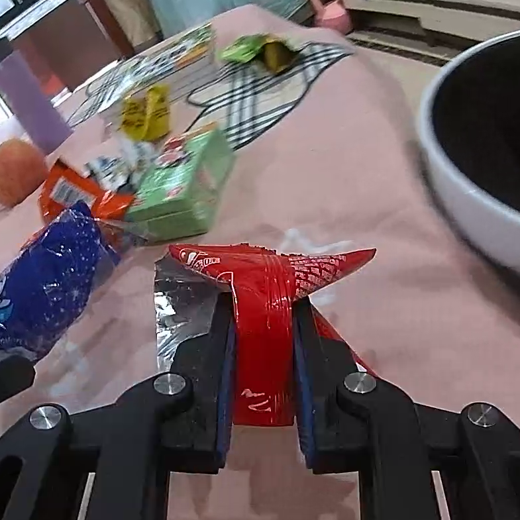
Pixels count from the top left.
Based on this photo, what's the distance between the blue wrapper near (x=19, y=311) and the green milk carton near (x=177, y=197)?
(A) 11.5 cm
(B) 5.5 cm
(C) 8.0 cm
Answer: A
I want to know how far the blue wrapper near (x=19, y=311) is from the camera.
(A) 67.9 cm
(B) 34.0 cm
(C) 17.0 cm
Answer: C
